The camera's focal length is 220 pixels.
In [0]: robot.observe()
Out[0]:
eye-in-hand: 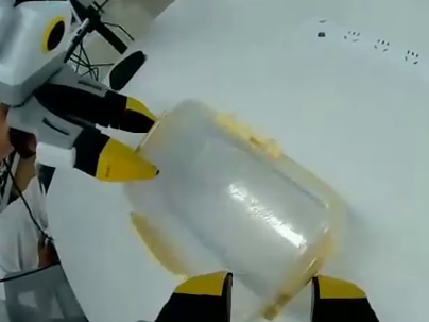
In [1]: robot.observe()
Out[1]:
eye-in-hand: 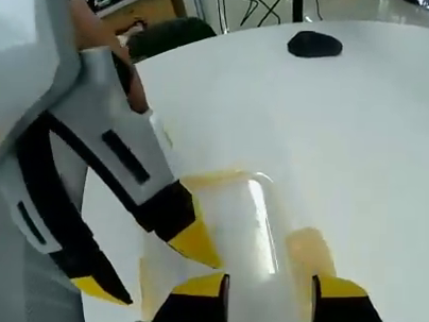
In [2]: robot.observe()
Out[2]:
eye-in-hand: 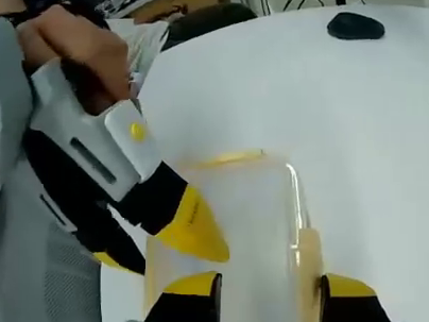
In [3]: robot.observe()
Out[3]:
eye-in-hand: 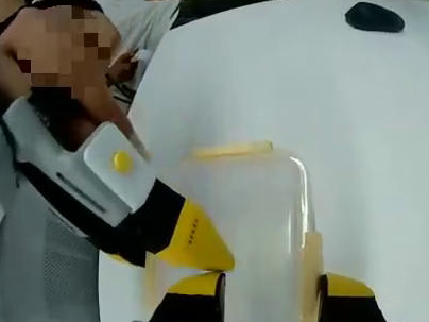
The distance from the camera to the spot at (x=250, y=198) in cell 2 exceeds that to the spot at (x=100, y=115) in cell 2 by 142mm.
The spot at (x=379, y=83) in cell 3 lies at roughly 203mm from the camera.
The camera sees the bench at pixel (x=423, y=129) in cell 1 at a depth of 211mm.
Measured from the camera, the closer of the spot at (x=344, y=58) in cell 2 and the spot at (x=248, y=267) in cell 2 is the spot at (x=248, y=267) in cell 2.
